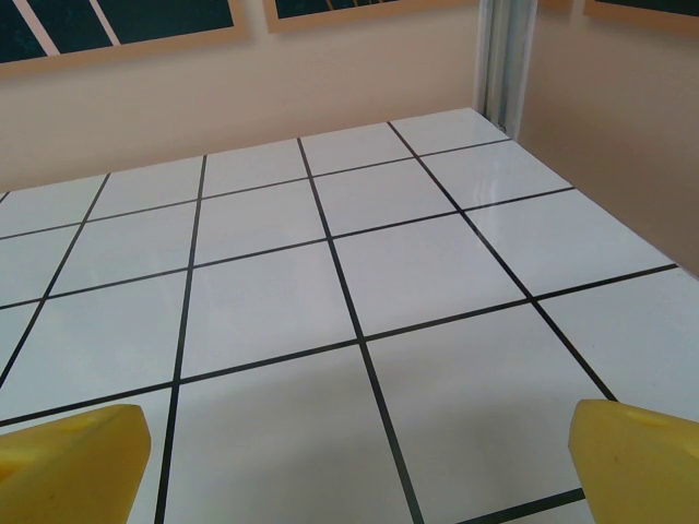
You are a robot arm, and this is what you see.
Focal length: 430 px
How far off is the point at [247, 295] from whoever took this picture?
0.273 m or so.

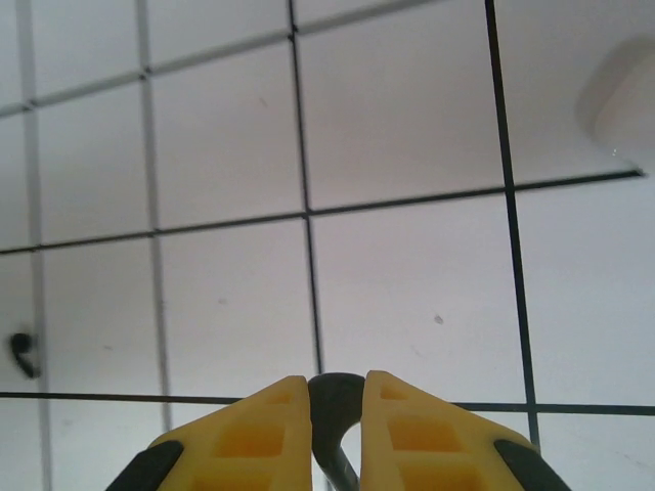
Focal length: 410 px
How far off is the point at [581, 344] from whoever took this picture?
0.176 m or so.

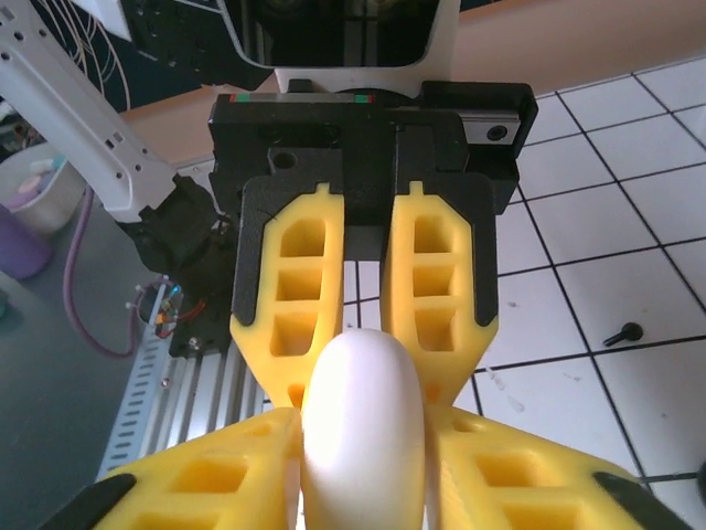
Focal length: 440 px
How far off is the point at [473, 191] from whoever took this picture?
0.112 m or so.

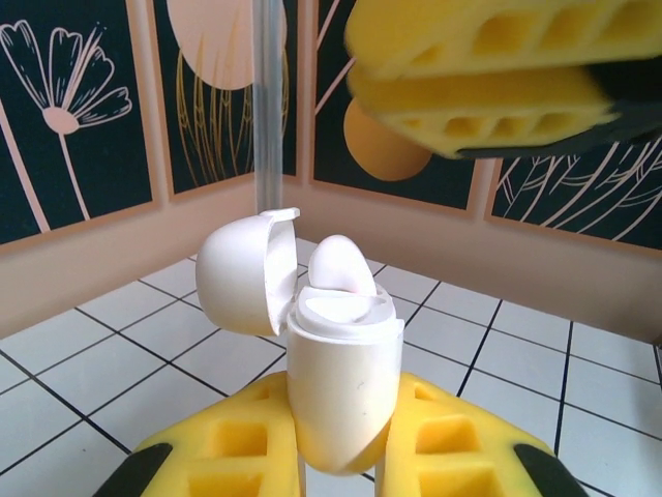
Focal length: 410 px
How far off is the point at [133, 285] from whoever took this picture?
0.630 m or so.

